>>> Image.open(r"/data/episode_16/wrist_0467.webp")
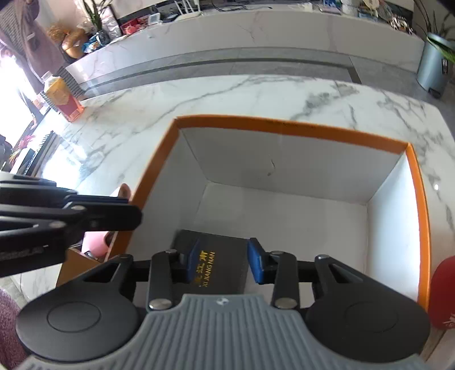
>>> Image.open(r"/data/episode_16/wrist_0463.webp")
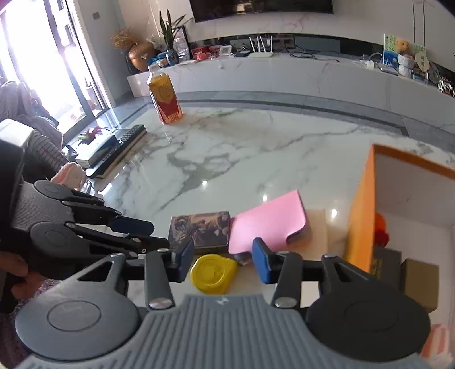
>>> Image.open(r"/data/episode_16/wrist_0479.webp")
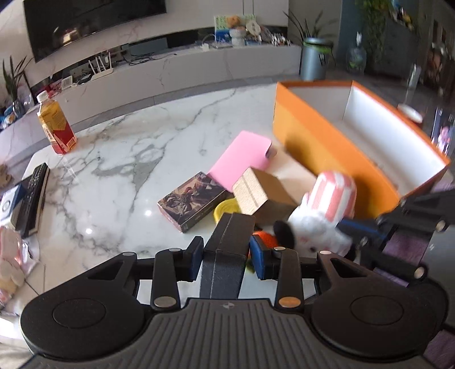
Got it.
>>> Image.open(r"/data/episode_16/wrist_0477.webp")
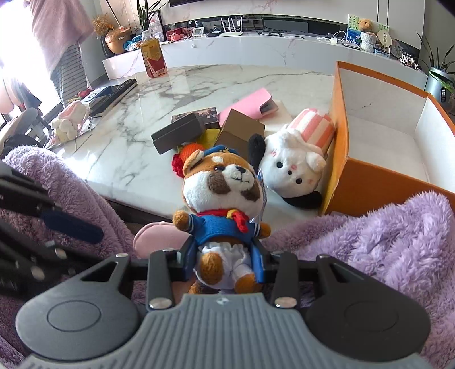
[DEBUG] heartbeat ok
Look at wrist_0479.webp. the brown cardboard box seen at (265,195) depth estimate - 0.244 m
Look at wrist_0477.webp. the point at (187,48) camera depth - 1.693 m
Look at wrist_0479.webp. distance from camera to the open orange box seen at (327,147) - 0.276 m
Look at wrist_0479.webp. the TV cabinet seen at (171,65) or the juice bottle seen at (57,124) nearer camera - The juice bottle
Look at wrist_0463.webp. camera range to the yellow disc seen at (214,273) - 0.247 m
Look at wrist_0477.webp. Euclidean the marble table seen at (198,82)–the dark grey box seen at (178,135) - 0.385 m
